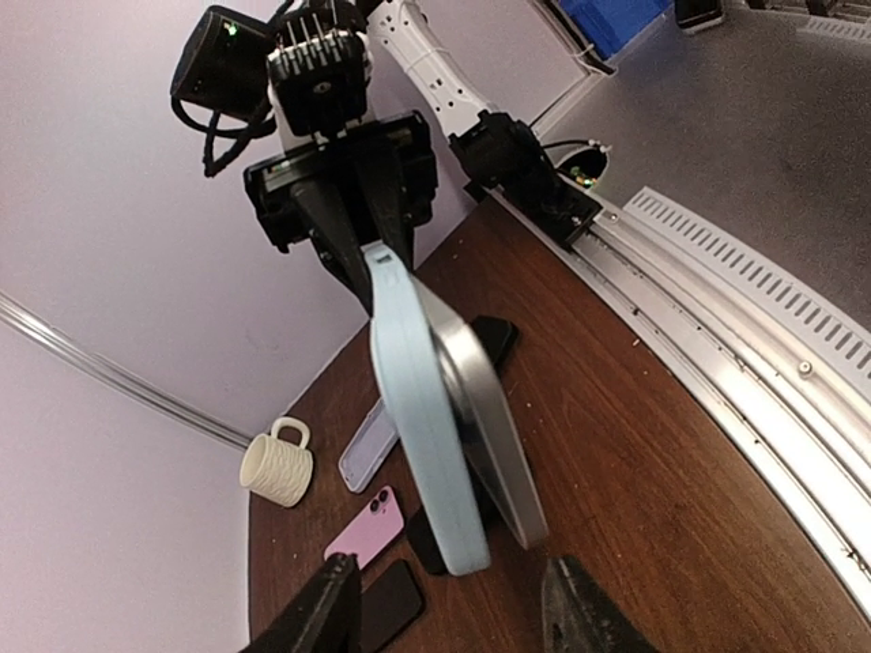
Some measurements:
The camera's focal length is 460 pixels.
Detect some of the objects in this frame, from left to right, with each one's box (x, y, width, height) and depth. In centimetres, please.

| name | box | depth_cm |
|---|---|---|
| white mug | [240, 418, 74, 89] | 62.6 |
| pink smartphone | [324, 486, 80, 85] | 49.2 |
| black smartphone | [361, 559, 64, 94] | 41.7 |
| black smartphone | [471, 316, 49, 57] | 50.4 |

